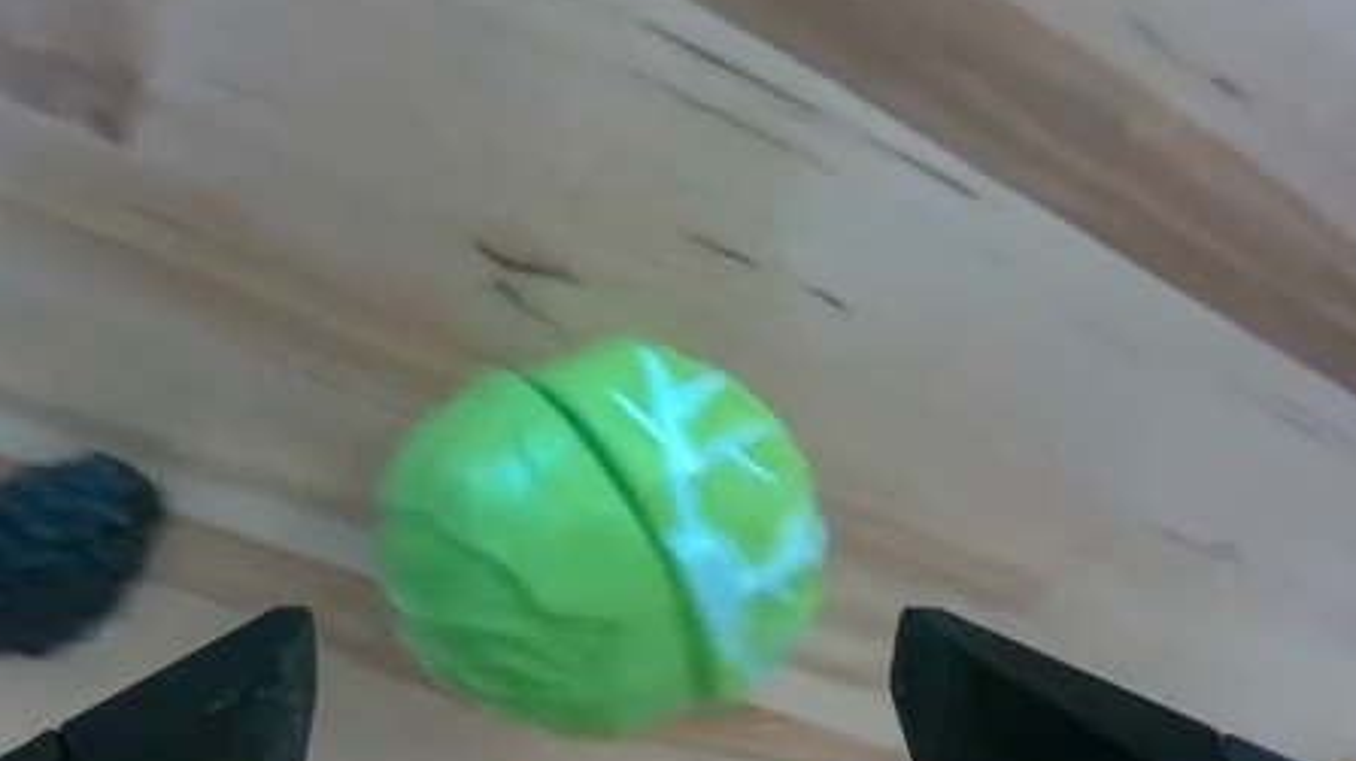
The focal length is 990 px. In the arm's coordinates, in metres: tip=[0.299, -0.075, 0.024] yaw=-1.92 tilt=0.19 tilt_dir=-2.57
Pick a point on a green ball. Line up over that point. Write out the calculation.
Green ball: at (599, 535)
Where the gripper would land: (629, 658)
Offset right in the image ≈ -0.004 m
Offset up in the image ≈ 0.017 m
Image right, in the arm's axes = (cos(yaw), sin(yaw)) = (cos(-1.92), sin(-1.92)) = (-0.342, -0.940)
Image up, in the arm's axes = (-sin(yaw), cos(yaw)) = (0.940, -0.342)
Move = offset right × image right + offset up × image up = -0.004 × (-0.342, -0.940) + 0.017 × (0.940, -0.342) = (0.017, -0.002) m
Target = tip + move = (0.299, -0.075) + (0.017, -0.002) = (0.316, -0.077) m
Distance to move = √(0.017² + (-0.002)²) = 0.017 m
Already lined up (within 0.02 m)? 0.017 < 0.02, so yes
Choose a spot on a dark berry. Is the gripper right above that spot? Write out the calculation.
Dark berry: at (50, 553)
Where the gripper would land: (629, 658)
Offset right in the image ≈ -0.066 m
Offset up in the image ≈ 0.008 m
Image right, in the arm's axes = (cos(yaw), sin(yaw)) = (cos(-1.92), sin(-1.92)) = (-0.342, -0.940)
Image up, in the arm's axes = (-sin(yaw), cos(yaw)) = (0.940, -0.342)
Move = offset right × image right + offset up × image up = -0.066 × (-0.342, -0.940) + 0.008 × (0.940, -0.342) = (0.030, 0.059) m
Target = tip + move = (0.299, -0.075) + (0.030, 0.059) = (0.329, -0.016) m
Distance to move = √(0.030² + 0.059²) = 0.066 m
Lined up (within 0.02 m)? 0.066 ≥ 0.02, so no
